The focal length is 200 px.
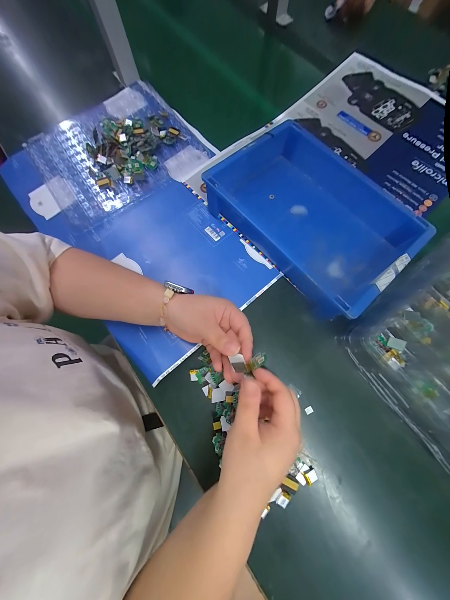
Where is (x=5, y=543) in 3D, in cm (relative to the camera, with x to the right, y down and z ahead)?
(-14.3, 15.8, 13.1)

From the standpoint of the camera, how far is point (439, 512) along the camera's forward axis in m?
0.267

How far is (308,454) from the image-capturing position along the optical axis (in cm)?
27.9

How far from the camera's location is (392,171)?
416 mm

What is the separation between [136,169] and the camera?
38.2cm

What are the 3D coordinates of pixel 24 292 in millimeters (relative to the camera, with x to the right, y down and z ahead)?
(-230, -9, 230)

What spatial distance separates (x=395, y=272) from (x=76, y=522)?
42.6 cm

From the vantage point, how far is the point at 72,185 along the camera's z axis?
0.389 meters

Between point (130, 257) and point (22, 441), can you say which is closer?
point (22, 441)

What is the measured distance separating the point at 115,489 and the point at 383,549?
0.342 m

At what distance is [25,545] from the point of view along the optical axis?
0.438 ft

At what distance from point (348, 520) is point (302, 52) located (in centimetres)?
119.3

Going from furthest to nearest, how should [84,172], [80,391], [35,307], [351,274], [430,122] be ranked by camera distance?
[430,122] > [84,172] > [351,274] > [35,307] > [80,391]

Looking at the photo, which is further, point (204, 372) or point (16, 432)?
point (204, 372)

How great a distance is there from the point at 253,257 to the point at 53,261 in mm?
295

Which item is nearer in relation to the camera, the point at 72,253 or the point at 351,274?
the point at 72,253

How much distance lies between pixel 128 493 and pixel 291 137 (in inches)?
22.34

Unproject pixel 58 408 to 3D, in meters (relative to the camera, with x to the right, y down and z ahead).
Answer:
(-0.149, 0.098, 0.180)

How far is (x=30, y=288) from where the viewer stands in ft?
0.775

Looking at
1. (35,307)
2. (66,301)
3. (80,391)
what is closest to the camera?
(80,391)

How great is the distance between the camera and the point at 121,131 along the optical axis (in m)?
0.399

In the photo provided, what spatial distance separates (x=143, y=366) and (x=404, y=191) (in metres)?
0.591

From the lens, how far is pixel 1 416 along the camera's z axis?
152 mm
